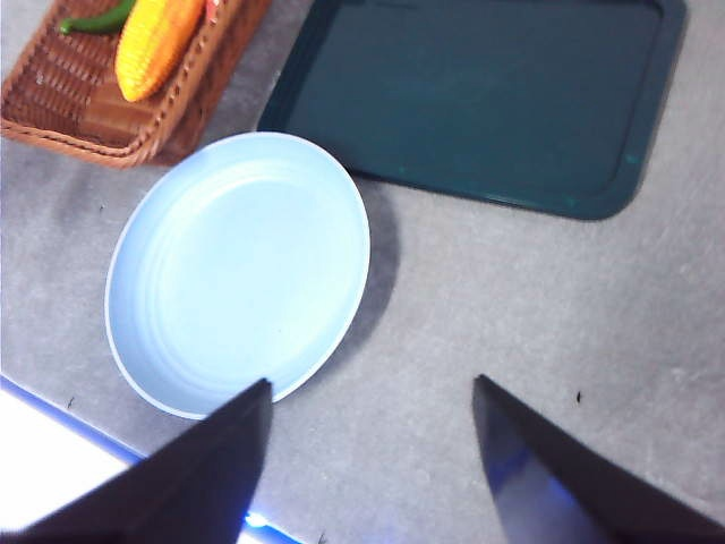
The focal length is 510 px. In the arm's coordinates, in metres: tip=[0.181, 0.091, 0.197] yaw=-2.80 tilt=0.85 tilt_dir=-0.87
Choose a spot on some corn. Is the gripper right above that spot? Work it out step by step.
Corn: pixel (160, 39)
Going straight down, the gripper lands at: (491, 448)
Offset right in the image: about -0.220 m
Offset up in the image: about 0.303 m
Image right, in the arm's axes = (cos(yaw), sin(yaw)) = (cos(-2.80), sin(-2.80)) = (-0.942, -0.335)
Image up, in the arm's axes = (-sin(yaw), cos(yaw)) = (0.335, -0.942)
Move = offset right * image right + offset up * image up = -0.220 * (-0.942, -0.335) + 0.303 * (0.335, -0.942) = (0.309, -0.212) m
New position = tip + move = (0.181, 0.091) + (0.309, -0.212) = (0.490, -0.121) m
Length of the move = sqrt(0.309^2 + (-0.212)^2) = 0.375 m
Lined up (within 0.02 m)? 0.375 >= 0.02, so no
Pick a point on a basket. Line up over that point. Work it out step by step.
Basket: pixel (114, 102)
Going straight down, the gripper lands at: (491, 448)
Offset right in the image: about -0.298 m
Offset up in the image: about 0.292 m
Image right, in the arm's axes = (cos(yaw), sin(yaw)) = (cos(-2.80), sin(-2.80)) = (-0.942, -0.335)
Image up, in the arm's axes = (-sin(yaw), cos(yaw)) = (0.335, -0.942)
Move = offset right * image right + offset up * image up = -0.298 * (-0.942, -0.335) + 0.292 * (0.335, -0.942) = (0.379, -0.175) m
New position = tip + move = (0.181, 0.091) + (0.379, -0.175) = (0.560, -0.084) m
Length of the move = sqrt(0.379^2 + (-0.175)^2) = 0.417 m
Lined up already (within 0.02 m)? 0.417 >= 0.02, so no
